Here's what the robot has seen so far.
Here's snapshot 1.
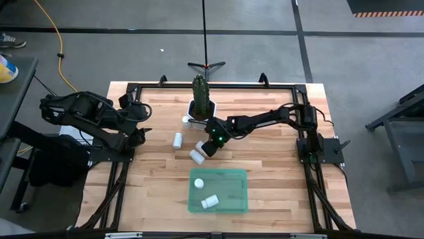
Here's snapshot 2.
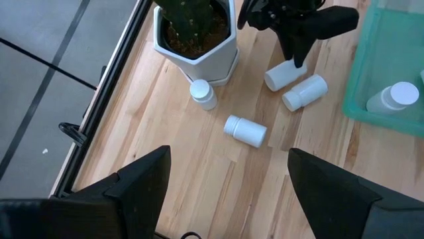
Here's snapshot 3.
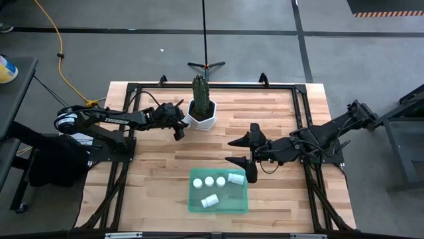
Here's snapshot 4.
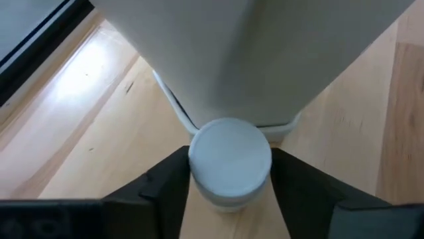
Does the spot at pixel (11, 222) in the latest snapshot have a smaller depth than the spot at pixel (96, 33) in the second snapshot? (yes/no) yes
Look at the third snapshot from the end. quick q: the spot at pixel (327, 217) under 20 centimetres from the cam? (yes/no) yes
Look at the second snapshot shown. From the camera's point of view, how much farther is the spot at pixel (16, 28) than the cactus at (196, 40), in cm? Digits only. 151.4
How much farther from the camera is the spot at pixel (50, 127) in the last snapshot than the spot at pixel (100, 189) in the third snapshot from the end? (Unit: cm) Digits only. 12.6
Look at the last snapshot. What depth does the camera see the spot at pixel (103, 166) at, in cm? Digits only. 16.8
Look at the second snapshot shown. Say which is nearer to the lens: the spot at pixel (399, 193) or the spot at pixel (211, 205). spot at pixel (399, 193)
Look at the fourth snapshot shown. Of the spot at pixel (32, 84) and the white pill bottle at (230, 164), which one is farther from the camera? spot at pixel (32, 84)
